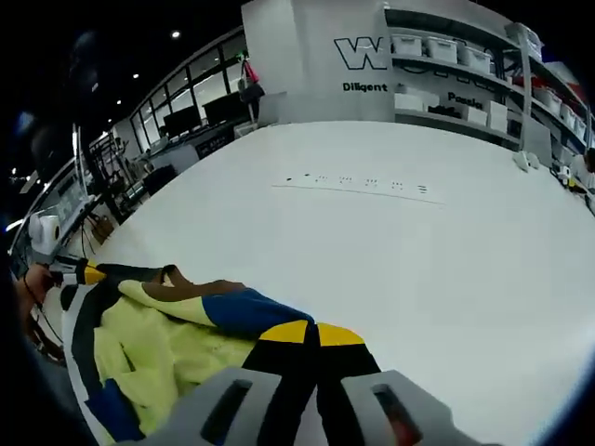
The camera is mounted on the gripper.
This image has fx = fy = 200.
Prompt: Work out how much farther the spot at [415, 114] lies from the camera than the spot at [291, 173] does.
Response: 97.1 centimeters.

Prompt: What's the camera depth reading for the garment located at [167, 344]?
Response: Close to 10.7 centimeters.

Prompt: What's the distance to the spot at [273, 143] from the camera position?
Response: Close to 58.2 centimeters.

